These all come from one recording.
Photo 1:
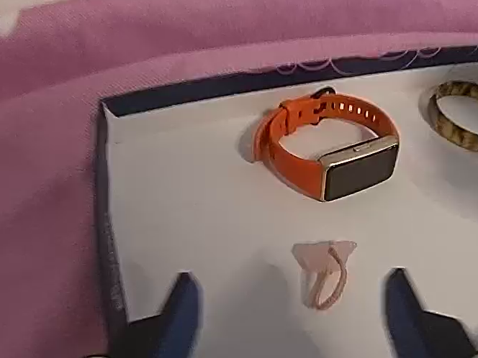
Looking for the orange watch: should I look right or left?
Right

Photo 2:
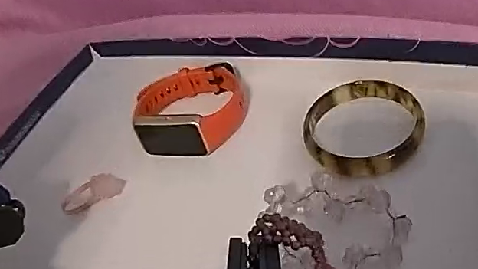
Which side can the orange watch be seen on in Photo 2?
Left

